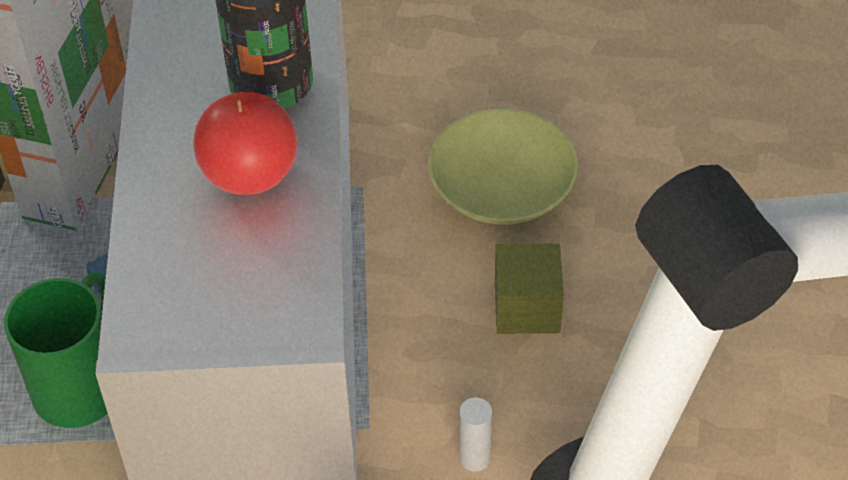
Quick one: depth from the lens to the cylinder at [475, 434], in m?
1.32
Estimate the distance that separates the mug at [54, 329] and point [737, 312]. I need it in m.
0.65
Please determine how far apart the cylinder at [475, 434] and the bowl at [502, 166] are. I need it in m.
0.34
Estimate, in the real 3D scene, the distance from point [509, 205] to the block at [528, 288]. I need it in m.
0.15
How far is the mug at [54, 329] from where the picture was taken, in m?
1.40
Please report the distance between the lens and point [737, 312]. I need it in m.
1.01
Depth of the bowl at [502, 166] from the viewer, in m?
1.57
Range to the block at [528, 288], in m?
1.41
